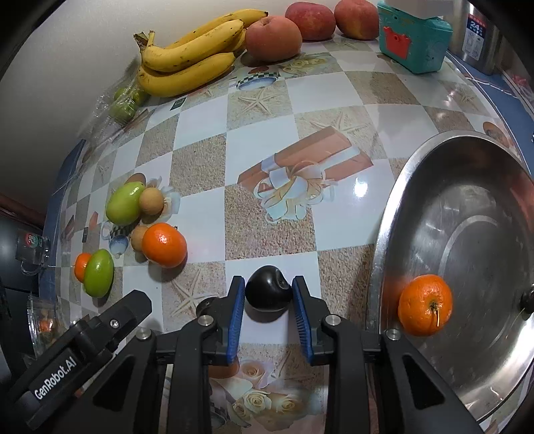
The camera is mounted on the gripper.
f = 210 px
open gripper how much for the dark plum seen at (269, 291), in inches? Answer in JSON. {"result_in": 1.1}
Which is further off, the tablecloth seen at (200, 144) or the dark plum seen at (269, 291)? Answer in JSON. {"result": "tablecloth"}
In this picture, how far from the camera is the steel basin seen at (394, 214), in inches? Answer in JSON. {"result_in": 3.7}
